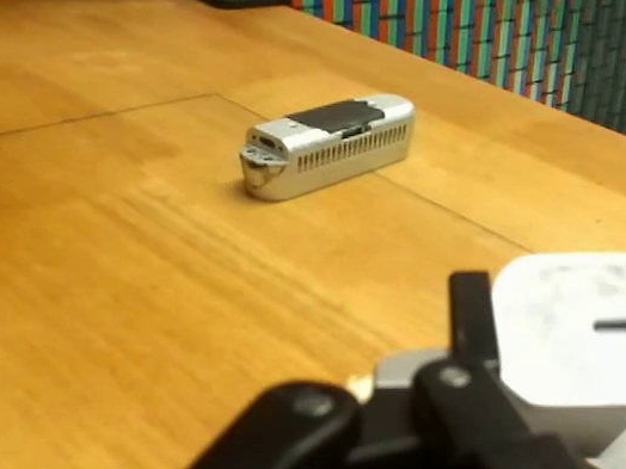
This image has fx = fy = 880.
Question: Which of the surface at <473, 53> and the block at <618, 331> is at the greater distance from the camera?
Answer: The surface at <473, 53>

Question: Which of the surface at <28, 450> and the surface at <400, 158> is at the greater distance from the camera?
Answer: The surface at <400, 158>

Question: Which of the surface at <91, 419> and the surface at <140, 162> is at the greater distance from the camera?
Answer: The surface at <140, 162>

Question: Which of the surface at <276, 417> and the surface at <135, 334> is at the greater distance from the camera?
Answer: The surface at <135, 334>

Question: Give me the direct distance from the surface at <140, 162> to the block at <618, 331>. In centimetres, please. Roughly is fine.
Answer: About 27 cm

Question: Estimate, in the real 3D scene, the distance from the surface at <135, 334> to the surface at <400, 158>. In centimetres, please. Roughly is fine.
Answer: About 17 cm

